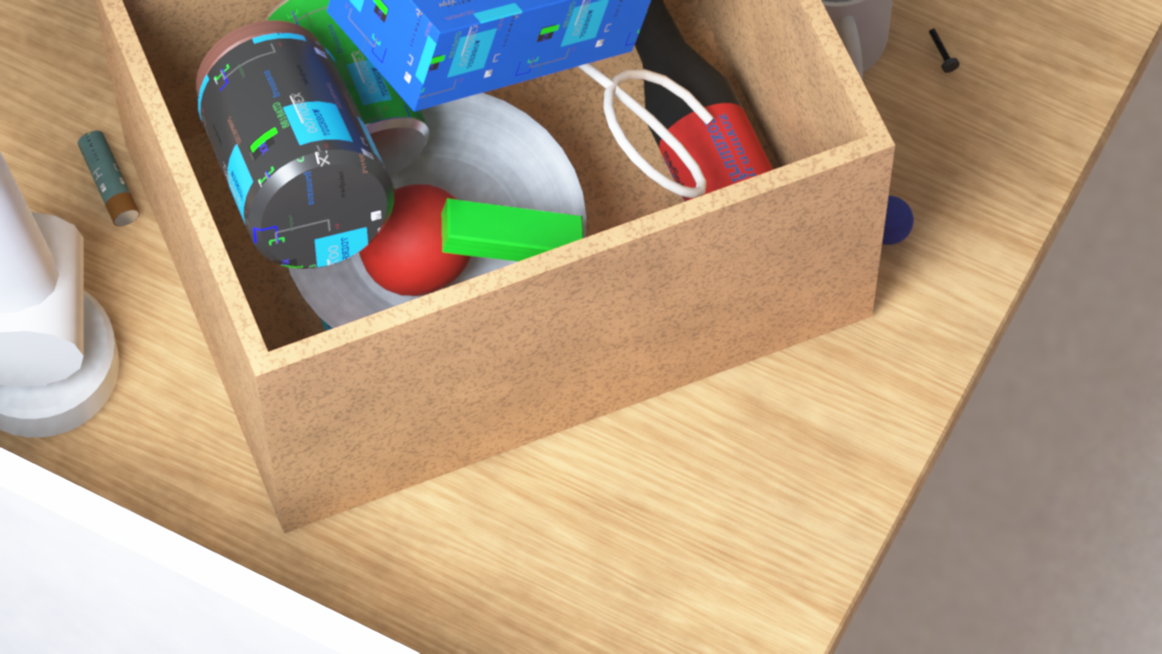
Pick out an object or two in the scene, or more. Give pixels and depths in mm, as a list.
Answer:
- block [505,230]: 2346 mm
- bolt [948,61]: 2555 mm

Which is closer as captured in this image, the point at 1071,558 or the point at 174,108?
the point at 174,108

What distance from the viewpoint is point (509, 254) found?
7.707 ft

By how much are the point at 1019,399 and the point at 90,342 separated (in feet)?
3.627

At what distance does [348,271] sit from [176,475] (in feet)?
0.553

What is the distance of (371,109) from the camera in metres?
2.361

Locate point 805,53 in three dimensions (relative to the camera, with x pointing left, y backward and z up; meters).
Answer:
(-0.137, -2.360, 0.166)

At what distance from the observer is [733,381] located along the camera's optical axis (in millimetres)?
2461

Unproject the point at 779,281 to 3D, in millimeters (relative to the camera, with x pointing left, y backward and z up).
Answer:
(-122, -2381, 28)

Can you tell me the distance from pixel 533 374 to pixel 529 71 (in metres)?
0.184

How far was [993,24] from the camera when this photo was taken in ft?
8.468

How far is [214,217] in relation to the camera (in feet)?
8.239

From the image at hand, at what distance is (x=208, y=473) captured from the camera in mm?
2434

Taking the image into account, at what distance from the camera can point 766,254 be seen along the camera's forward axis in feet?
7.682

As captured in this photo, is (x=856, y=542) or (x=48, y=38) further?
(x=48, y=38)

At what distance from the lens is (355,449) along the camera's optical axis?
7.708ft

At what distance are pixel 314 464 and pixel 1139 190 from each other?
4.116 feet
